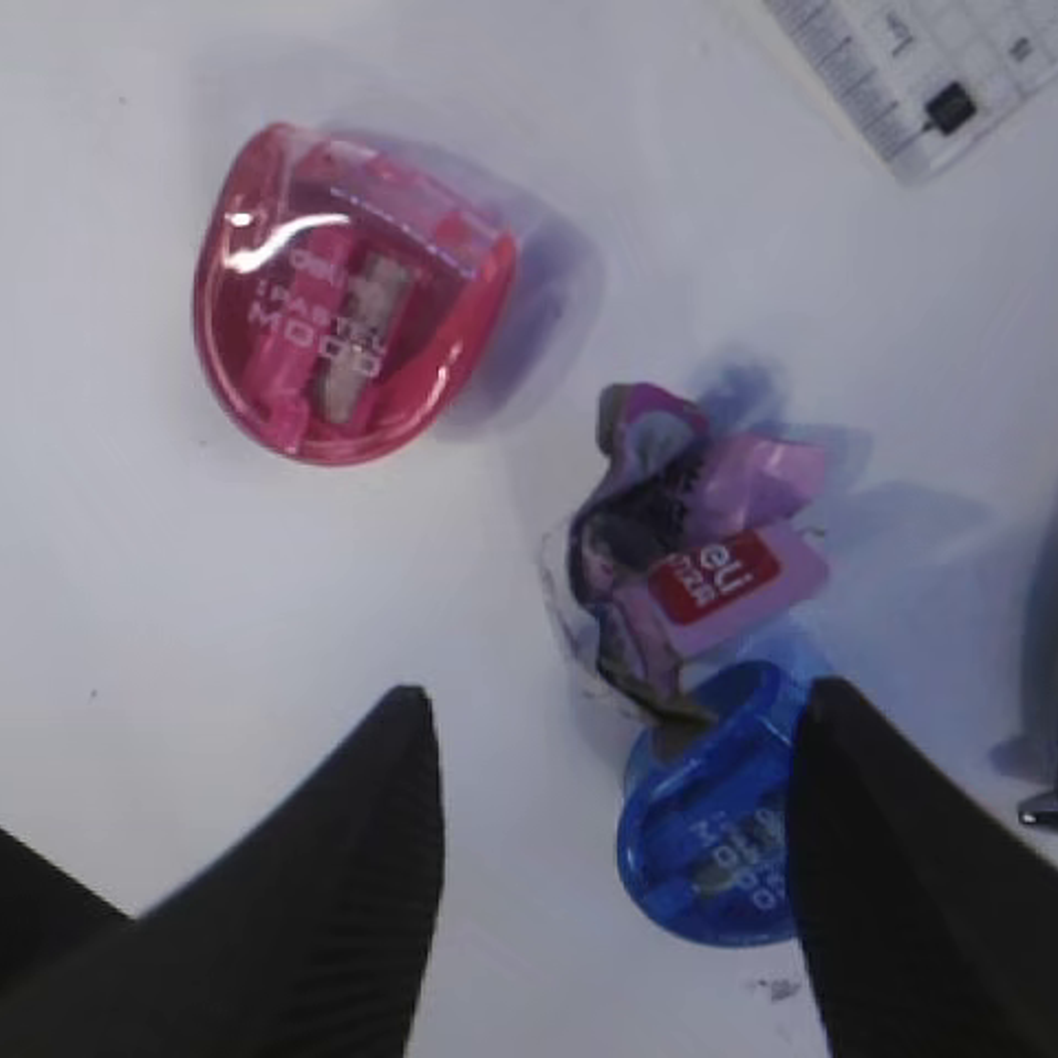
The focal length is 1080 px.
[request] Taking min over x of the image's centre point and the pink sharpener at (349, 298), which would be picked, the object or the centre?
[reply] the object
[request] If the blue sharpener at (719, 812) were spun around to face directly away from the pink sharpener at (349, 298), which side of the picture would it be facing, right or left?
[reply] right
